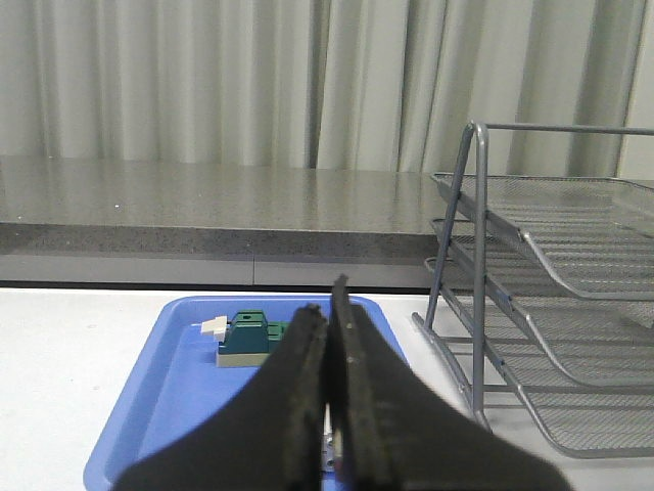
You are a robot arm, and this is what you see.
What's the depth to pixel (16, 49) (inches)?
Approx. 47.7 inches
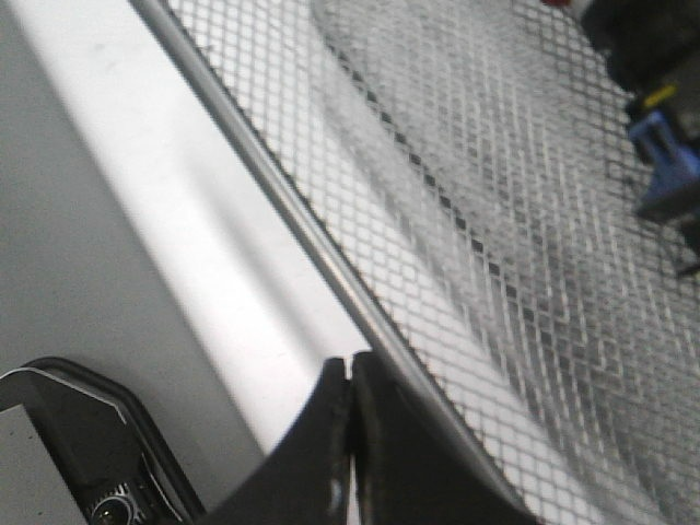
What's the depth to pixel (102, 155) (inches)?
Approx. 8.7 inches
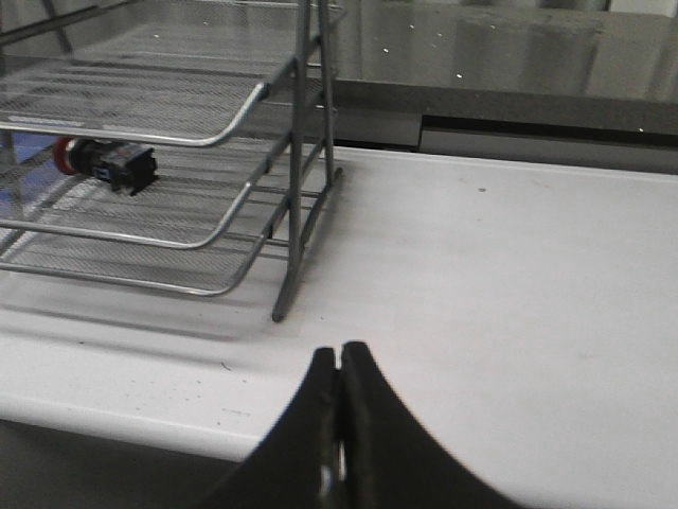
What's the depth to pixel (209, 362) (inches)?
Approx. 15.6 inches
